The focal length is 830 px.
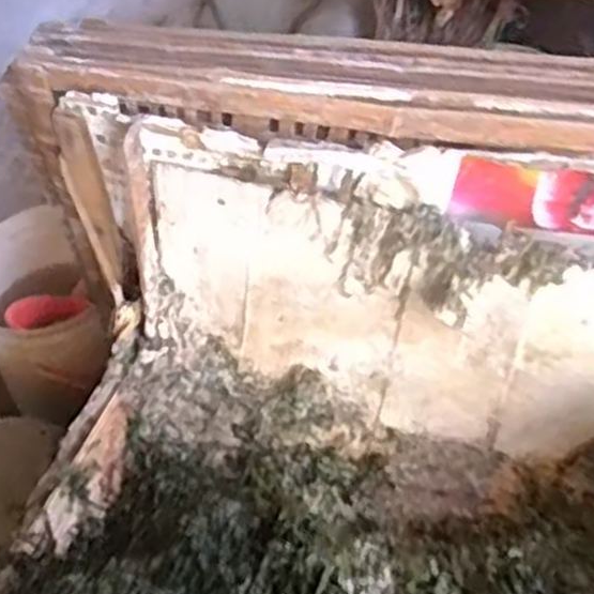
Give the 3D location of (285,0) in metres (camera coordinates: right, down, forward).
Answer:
(-0.030, -0.813, 2.217)

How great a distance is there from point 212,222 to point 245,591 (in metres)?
0.33

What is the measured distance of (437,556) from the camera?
0.72m

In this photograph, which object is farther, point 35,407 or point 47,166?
point 35,407

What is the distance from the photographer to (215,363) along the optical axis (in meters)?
0.87

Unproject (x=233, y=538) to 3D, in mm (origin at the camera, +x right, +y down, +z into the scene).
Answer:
(-53, 187, 680)

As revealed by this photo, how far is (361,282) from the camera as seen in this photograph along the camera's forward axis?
2.556 ft

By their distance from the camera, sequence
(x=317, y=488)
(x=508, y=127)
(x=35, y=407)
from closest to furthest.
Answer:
1. (x=508, y=127)
2. (x=317, y=488)
3. (x=35, y=407)

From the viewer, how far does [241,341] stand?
2.863ft

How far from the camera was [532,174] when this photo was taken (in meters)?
0.70

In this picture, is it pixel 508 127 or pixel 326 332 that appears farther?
pixel 326 332

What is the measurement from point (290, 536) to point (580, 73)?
0.48 meters

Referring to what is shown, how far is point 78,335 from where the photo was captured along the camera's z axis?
1399 millimetres

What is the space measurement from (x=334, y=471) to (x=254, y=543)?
171 millimetres

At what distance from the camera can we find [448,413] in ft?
2.73

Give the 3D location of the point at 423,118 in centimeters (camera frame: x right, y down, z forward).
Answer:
(9.9, -14.5, 67.8)

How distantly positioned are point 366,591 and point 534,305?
0.26 metres

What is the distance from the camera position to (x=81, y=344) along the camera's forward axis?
55.34 inches

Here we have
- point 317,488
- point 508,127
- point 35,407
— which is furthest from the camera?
point 35,407

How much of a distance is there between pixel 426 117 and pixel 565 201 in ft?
0.44

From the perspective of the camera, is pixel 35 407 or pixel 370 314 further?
pixel 35 407

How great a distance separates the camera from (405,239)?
28.55 inches

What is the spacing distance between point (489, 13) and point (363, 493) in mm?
1252
